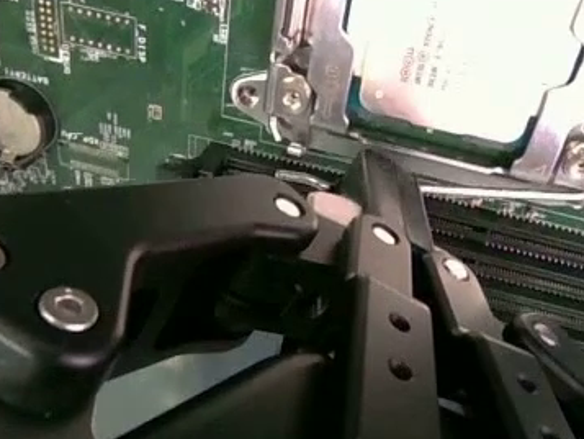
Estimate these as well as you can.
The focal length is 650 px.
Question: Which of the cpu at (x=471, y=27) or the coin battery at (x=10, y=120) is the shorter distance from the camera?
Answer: cpu

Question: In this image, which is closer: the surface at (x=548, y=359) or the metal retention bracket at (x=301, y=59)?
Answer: surface at (x=548, y=359)

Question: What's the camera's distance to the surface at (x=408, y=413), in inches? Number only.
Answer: 3.0

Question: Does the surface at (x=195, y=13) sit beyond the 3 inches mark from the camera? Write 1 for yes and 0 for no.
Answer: 1

